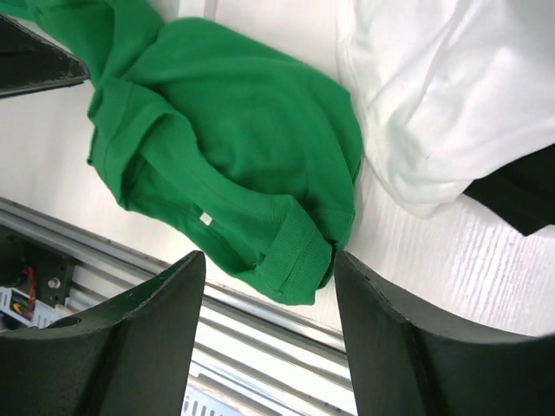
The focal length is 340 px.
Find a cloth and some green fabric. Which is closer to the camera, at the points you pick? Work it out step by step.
Cloth: at (449, 80), depth ~ 21.5 cm
Green fabric: at (214, 125), depth ~ 31.4 cm
Comparison: 21.5 < 31.4
Closer to the camera: cloth
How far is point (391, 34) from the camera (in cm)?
25.8
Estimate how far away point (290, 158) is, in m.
0.299
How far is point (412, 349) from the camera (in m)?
0.066
